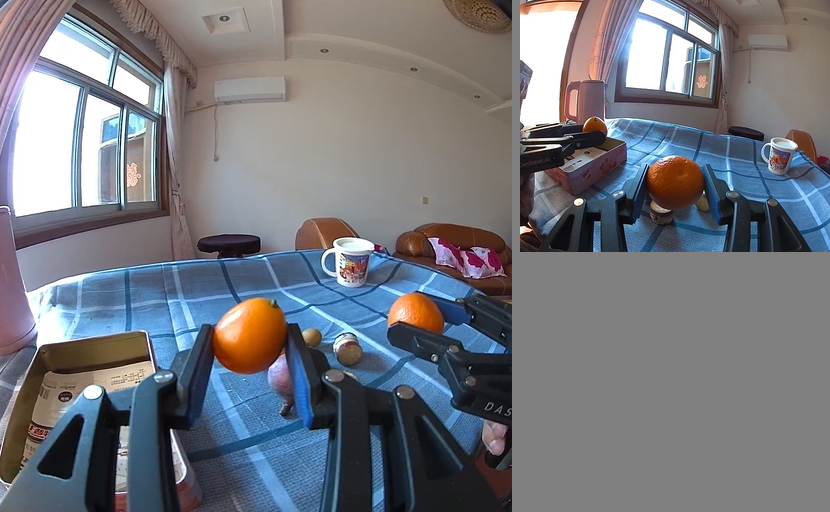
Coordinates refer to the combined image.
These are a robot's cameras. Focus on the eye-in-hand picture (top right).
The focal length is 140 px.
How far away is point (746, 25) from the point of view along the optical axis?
2055mm

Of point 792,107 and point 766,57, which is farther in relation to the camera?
point 766,57

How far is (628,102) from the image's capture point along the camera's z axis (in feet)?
4.447

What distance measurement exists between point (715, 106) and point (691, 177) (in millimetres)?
2482

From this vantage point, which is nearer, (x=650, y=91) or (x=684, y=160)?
(x=684, y=160)

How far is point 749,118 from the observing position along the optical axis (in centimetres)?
229.9

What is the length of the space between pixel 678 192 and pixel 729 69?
264.4 cm

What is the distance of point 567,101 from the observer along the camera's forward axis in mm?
446

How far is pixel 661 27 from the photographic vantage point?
1460 mm

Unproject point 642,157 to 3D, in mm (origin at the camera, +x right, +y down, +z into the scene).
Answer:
(-92, 90, 382)

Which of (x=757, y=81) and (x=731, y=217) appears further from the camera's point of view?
(x=757, y=81)

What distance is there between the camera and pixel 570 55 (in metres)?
0.834

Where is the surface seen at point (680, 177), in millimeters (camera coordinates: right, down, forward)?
(4, 36, 93)

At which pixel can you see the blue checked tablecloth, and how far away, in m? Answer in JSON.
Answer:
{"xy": [741, 151], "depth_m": 0.445}

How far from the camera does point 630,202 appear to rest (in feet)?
0.228

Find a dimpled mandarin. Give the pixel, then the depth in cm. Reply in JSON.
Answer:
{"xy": [675, 185], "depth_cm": 8.9}

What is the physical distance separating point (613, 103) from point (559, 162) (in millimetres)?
1286

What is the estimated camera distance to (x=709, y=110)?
7.629ft

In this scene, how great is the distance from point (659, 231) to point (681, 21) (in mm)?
2276
